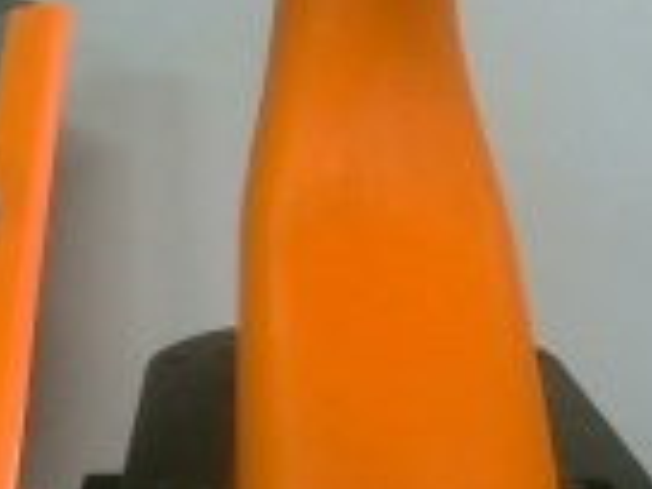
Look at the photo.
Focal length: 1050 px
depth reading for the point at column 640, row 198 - 259 millimetres
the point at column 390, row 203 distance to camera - 90 millimetres
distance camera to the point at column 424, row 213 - 89 millimetres
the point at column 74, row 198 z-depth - 300 millimetres
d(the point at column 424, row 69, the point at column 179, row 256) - 185 millimetres
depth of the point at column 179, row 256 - 276 millimetres
